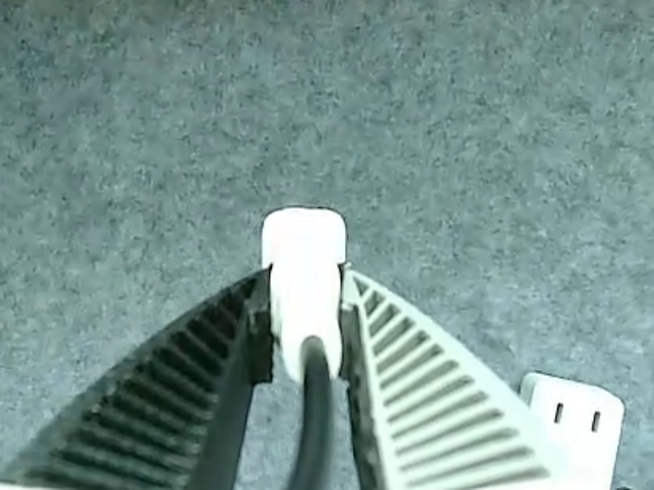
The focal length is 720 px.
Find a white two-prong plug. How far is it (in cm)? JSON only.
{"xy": [303, 260], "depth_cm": 12.7}
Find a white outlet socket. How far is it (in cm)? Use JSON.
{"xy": [575, 411], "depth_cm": 23.2}
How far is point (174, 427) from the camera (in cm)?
9.2
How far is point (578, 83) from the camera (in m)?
0.270
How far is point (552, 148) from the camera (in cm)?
26.6
